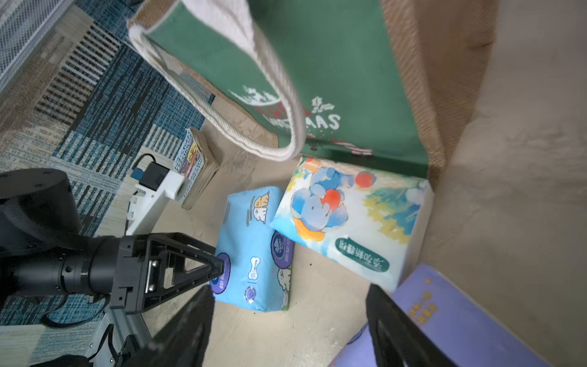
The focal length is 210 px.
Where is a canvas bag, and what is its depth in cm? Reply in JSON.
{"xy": [363, 74], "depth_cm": 12.6}
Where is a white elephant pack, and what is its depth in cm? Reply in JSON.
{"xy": [353, 212], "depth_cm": 18.6}
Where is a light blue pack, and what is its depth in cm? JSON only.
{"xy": [255, 251], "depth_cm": 24.5}
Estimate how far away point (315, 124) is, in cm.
19.8
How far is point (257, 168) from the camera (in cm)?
39.6
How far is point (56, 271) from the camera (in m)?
0.207
